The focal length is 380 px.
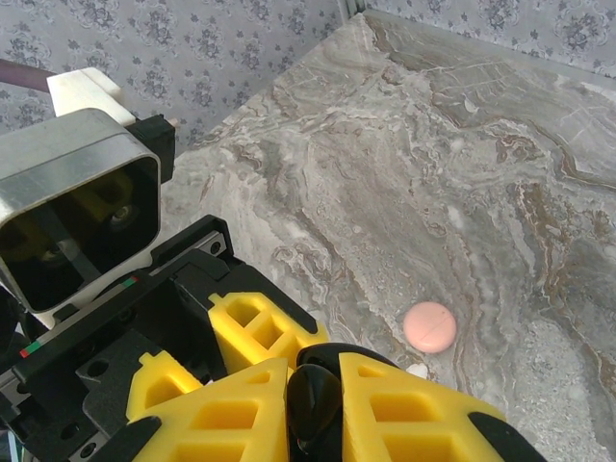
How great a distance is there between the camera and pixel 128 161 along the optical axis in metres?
0.09

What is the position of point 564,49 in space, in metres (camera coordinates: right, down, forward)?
(0.344, -0.245, 0.503)

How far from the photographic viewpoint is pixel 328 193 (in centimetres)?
50.9

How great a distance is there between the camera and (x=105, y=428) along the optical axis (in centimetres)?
9.2

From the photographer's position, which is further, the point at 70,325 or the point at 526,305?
the point at 526,305

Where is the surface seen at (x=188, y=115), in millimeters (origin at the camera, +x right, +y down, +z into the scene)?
(-226, -213, 696)

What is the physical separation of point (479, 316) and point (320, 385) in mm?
333

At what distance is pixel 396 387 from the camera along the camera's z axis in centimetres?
7.2

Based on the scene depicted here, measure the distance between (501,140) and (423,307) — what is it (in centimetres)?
24.8

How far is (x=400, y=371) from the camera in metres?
0.08

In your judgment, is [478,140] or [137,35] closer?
[478,140]

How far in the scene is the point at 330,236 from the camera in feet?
1.55

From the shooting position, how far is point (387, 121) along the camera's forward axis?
1.789 ft

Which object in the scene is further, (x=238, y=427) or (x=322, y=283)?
(x=322, y=283)

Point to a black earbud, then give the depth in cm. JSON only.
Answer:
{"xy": [318, 404], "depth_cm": 8.2}

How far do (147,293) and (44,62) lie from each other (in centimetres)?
57.0

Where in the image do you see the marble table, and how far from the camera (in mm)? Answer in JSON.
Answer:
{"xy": [462, 144], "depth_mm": 481}

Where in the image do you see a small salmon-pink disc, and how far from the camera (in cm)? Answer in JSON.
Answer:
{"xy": [429, 326], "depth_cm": 35.6}

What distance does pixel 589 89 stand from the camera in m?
0.46

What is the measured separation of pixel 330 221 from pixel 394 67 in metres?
0.30
